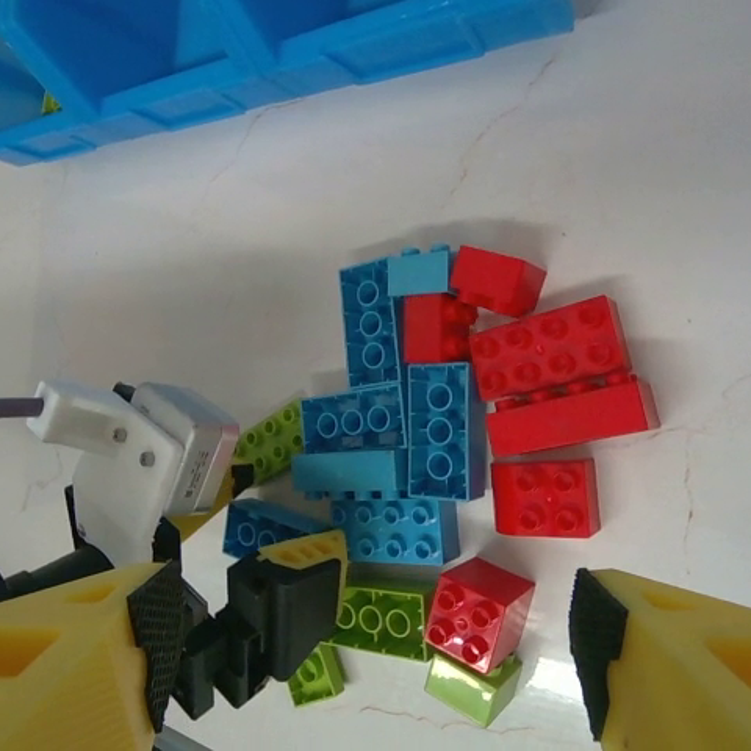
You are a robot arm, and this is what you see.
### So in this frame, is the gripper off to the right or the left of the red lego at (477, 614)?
Left

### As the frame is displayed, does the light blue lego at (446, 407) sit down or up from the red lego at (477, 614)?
Up

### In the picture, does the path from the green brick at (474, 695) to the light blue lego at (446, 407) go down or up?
Up

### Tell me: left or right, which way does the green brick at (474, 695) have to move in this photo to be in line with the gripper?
Left

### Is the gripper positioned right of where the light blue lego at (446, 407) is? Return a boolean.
False

